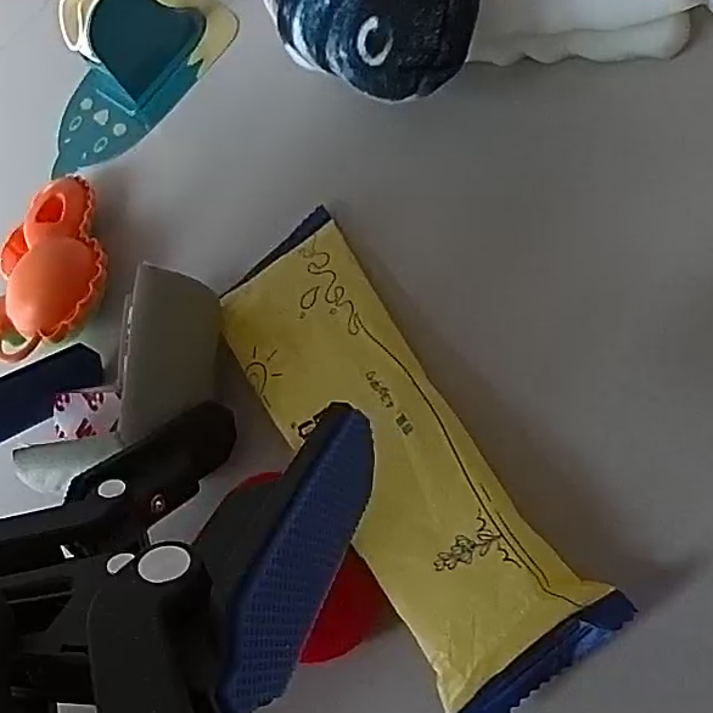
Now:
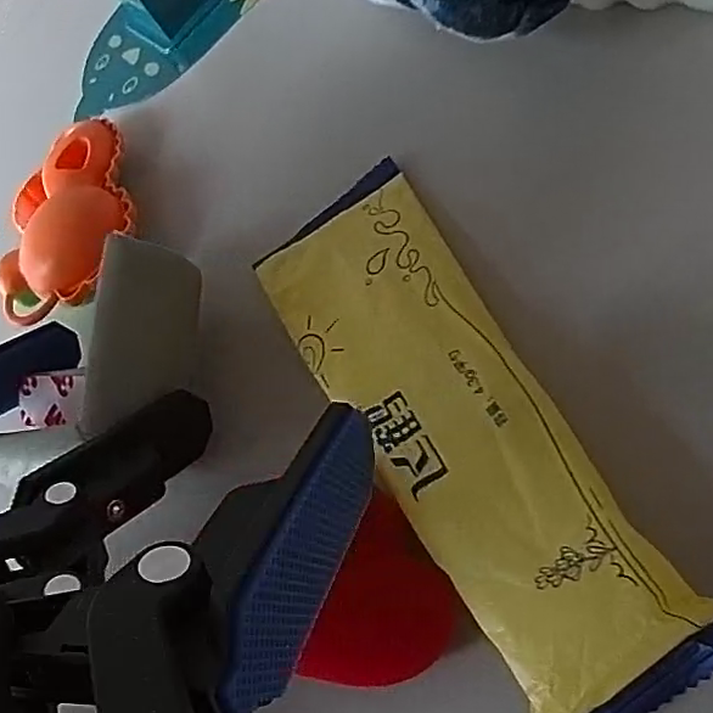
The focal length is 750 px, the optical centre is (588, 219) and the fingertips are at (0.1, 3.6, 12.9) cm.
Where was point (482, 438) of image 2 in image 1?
[393, 445]
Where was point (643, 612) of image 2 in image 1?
[525, 591]
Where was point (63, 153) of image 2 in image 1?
[42, 208]
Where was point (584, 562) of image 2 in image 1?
[475, 548]
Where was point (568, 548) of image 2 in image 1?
[462, 536]
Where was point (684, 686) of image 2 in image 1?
[570, 659]
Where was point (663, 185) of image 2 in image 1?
[556, 222]
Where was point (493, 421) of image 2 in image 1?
[401, 430]
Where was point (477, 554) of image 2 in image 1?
[387, 543]
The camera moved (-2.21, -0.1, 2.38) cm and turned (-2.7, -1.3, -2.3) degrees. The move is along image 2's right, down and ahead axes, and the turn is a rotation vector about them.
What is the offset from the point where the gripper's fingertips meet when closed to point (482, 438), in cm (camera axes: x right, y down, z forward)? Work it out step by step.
In image 1: (393, 445)
Lens distortion: too large to triangulate
Depth by eye ≈ 14.2 cm
Right of the camera ≈ -2.1 cm
Down from the camera ≈ 4.3 cm
From the fingertips = (right, down, depth) − fingertips = (-2.1, 4.3, 14.2) − (0.1, 3.6, 12.9) = (-2.2, 0.7, 1.3) cm
Is that point where the fingertips would close? maybe
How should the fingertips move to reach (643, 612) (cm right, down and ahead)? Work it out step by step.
In image 1: (525, 591)
Lens distortion: too large to triangulate
Depth by eye ≈ 12.0 cm
Right of the camera ≈ 1.0 cm
Down from the camera ≈ 7.0 cm
From the fingertips = (right, down, depth) − fingertips = (1.0, 7.0, 12.0) − (0.1, 3.6, 12.9) = (0.9, 3.4, -0.9) cm
Is that point where the fingertips would close? no
